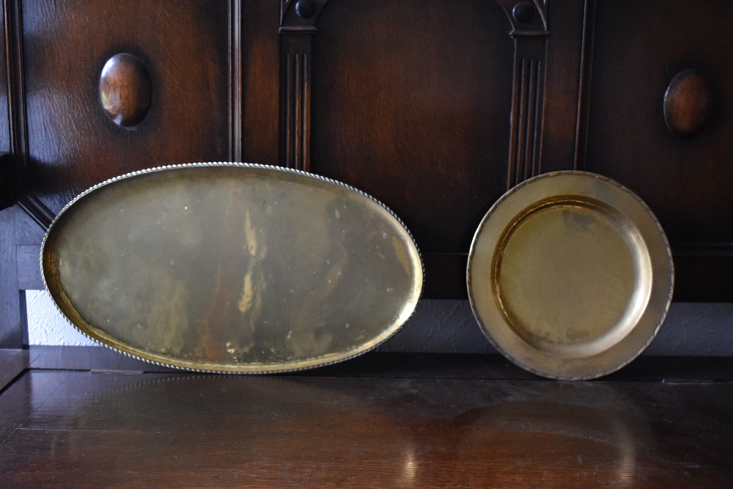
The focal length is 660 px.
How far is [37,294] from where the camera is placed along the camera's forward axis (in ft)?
3.96

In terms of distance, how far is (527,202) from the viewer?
107 centimetres

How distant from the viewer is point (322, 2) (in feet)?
3.47

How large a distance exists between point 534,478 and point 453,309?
46 centimetres

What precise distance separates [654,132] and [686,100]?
0.07 meters

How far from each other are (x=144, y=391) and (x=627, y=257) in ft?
2.64

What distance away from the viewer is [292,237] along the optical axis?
41.9 inches

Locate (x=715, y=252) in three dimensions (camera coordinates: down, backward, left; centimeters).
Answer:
(1, -113, -60)

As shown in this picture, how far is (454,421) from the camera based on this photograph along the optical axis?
3.07 ft

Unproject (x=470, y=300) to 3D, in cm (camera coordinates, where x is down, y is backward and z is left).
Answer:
(9, -106, -17)

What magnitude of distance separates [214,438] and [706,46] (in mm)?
983

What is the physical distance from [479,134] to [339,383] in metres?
0.47

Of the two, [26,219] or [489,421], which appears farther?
[26,219]

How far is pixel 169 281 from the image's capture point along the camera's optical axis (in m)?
1.07

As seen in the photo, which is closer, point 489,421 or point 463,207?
point 489,421

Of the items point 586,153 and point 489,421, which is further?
point 586,153

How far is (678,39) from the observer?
1.08 metres

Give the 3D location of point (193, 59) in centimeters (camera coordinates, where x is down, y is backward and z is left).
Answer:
(-30, -108, 28)

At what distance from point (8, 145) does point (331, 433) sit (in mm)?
729

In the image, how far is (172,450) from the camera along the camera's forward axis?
836mm

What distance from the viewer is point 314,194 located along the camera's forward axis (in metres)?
1.06
